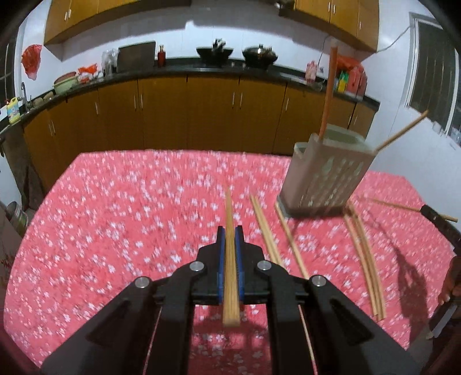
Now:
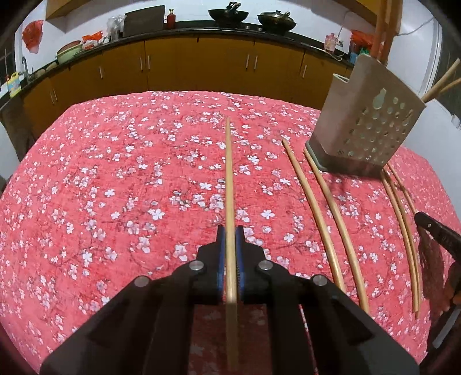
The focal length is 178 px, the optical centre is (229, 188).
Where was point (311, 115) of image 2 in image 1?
[284, 166]
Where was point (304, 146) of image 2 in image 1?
[275, 199]
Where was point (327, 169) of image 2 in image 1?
[292, 216]
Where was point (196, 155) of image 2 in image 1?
[196, 215]
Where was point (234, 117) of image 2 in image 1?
[222, 179]
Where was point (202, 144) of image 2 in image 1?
[200, 206]
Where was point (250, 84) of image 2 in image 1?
[237, 121]
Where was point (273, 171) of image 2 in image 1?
[250, 224]
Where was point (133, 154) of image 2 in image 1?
[151, 214]
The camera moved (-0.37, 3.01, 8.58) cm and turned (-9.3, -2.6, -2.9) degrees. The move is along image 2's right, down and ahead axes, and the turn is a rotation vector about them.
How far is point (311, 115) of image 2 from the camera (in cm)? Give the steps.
Match in image 1: (284, 166)
Lens distortion: too large to triangulate
Depth by eye ≈ 28.4 cm
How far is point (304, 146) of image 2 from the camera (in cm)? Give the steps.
Match in image 1: (275, 199)
Lens distortion: too large to triangulate
Depth by eye ≈ 21.4 cm
